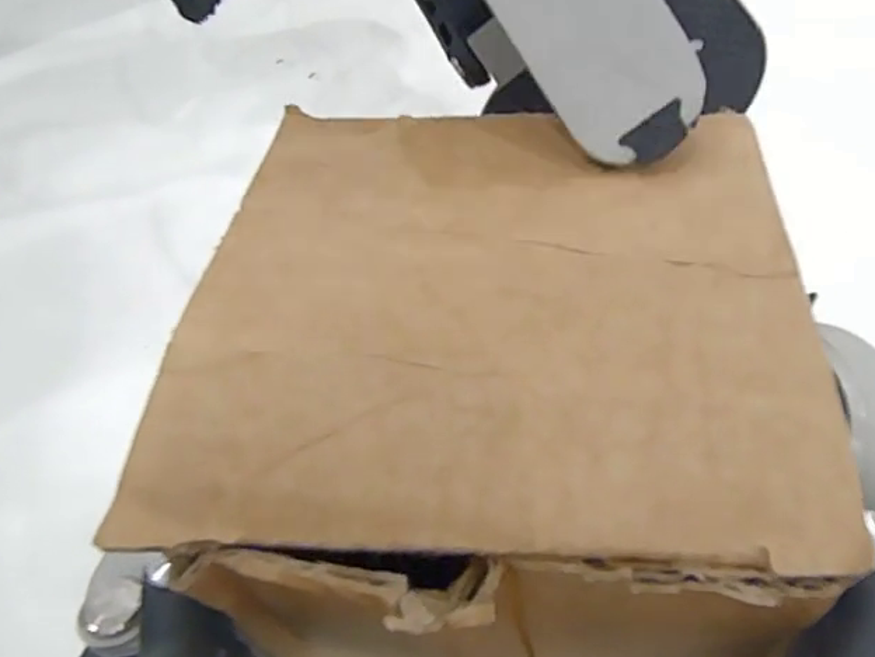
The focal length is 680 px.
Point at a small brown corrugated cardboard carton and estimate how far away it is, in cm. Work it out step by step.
Position in the image: (492, 428)
Edges: (143, 418), (846, 426)
Apparent span = √((846 − 143)² + (426 − 418)²) = 703 px
True span ≈ 8.2 cm
Distance from the camera = focal length × true span / apparent span = 680 × 8.2 / 703 = 7.9 cm
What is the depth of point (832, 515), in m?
0.071
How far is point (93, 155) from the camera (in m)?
0.280
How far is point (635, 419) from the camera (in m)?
0.078
